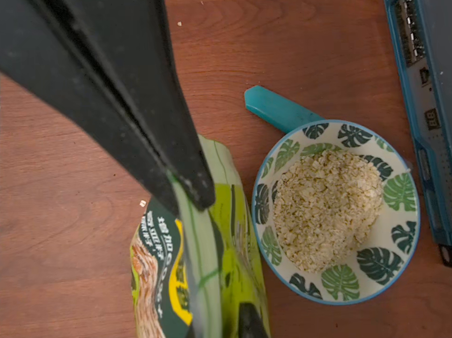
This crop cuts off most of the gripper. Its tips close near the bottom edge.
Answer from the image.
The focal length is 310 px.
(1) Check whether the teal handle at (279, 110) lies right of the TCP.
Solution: yes
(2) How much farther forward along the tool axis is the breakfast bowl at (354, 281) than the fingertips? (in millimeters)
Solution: approximately 107 mm
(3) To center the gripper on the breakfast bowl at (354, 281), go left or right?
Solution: right
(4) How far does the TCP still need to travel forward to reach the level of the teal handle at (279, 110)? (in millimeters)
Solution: approximately 205 mm
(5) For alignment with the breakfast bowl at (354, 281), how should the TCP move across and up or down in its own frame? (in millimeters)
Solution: right 93 mm / down 103 mm
